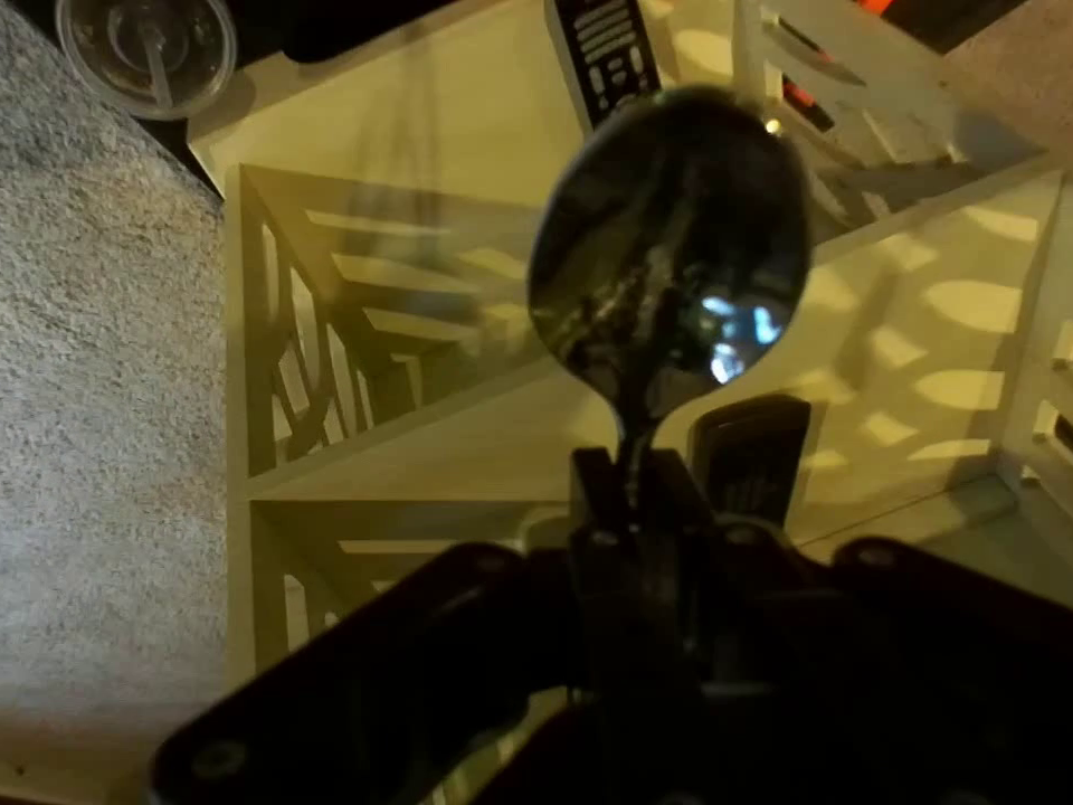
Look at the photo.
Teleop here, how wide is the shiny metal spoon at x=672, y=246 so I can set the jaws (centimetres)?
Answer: Roughly 4.9 centimetres
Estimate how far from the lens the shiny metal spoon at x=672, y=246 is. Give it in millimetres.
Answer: Roughly 130 millimetres
